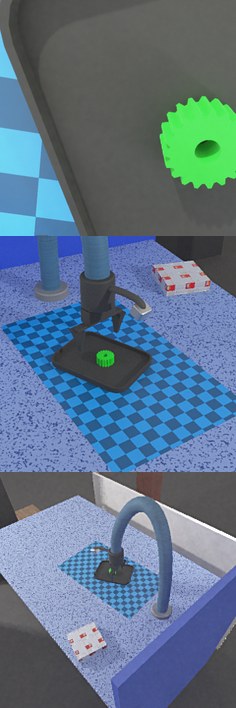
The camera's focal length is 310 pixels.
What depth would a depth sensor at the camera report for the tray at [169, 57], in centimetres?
12.7 cm
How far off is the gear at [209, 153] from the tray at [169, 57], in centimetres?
4.5 cm
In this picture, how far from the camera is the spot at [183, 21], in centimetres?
12.1 cm
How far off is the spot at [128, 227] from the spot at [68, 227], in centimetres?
3.2 cm
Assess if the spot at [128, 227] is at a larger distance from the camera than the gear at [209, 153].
yes
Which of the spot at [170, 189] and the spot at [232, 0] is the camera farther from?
the spot at [170, 189]
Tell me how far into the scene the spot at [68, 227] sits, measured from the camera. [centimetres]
16.7 cm
